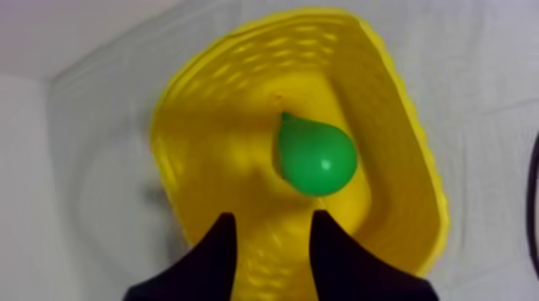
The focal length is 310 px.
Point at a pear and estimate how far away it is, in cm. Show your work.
Pixel: (315, 154)
Opposite edges: (276, 148), (356, 170)
Apparent size = √((356 - 276)² + (170 - 148)²) = 83 px
Actual size ≈ 7.2 cm
Distance from the camera = focal length × actual size / apparent size = 310 × 7.2 / 83 = 26.9 cm
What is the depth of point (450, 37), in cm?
28.1
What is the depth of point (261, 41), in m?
0.238
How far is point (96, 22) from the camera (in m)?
0.343
